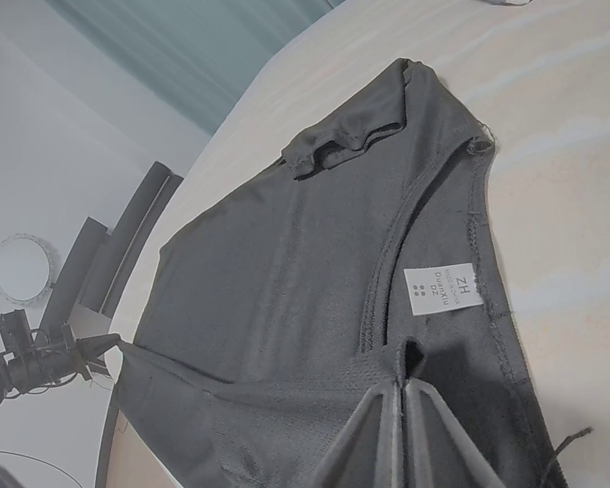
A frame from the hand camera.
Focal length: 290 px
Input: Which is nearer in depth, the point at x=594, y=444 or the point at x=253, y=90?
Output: point at x=594, y=444
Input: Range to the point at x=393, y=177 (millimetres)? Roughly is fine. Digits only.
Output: 185
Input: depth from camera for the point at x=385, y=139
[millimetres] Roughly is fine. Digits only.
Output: 212
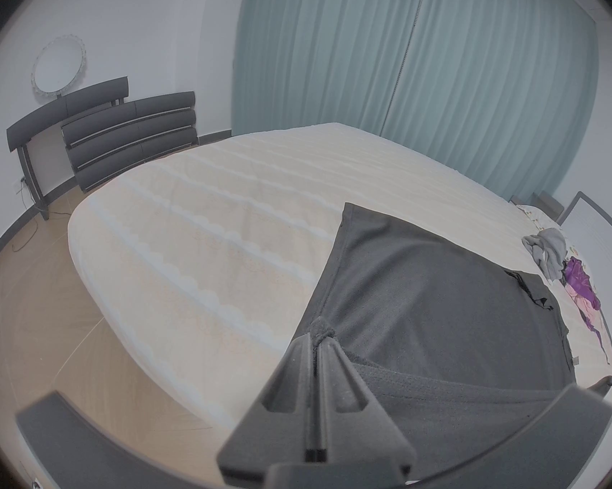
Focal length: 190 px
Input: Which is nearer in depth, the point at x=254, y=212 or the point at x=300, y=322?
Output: point at x=300, y=322
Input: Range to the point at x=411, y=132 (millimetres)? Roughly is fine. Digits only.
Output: 1193
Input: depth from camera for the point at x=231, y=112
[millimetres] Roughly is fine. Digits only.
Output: 1793
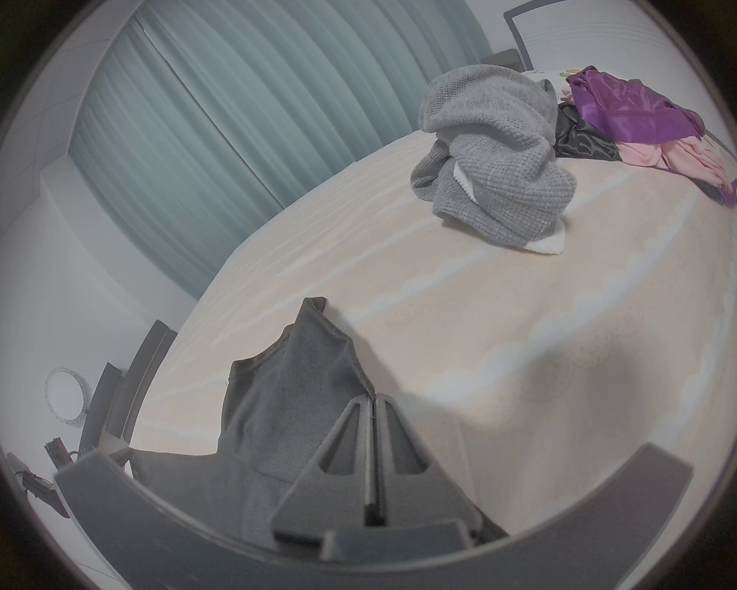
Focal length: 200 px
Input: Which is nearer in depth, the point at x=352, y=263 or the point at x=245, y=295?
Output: point at x=352, y=263
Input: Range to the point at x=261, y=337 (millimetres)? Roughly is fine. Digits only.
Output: 215
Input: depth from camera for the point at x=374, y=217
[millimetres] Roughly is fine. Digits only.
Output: 263
